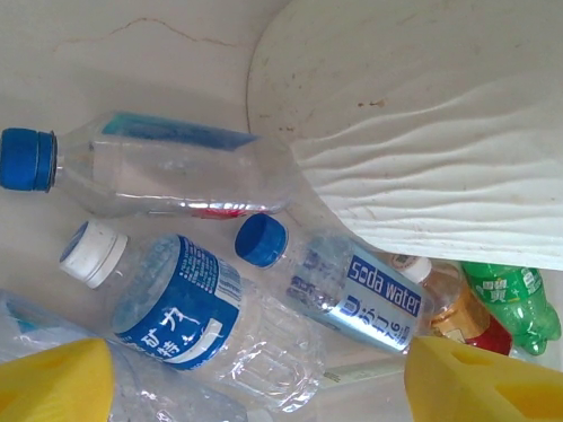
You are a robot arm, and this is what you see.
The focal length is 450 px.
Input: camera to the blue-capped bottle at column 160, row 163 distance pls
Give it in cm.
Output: Approx. 22.7 centimeters
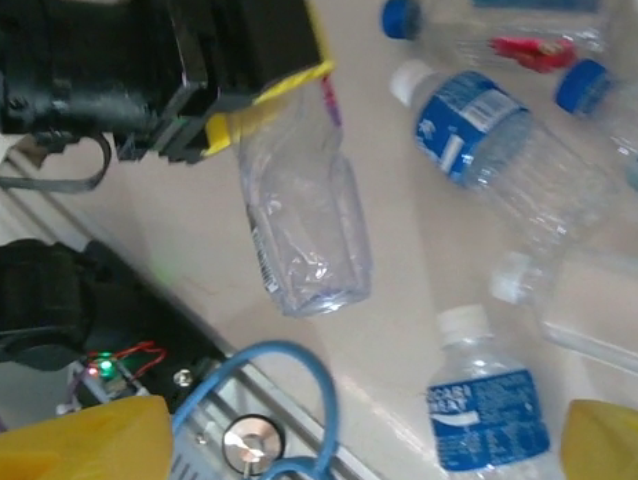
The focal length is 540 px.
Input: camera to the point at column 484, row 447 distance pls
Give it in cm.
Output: Approx. 27.9 centimeters
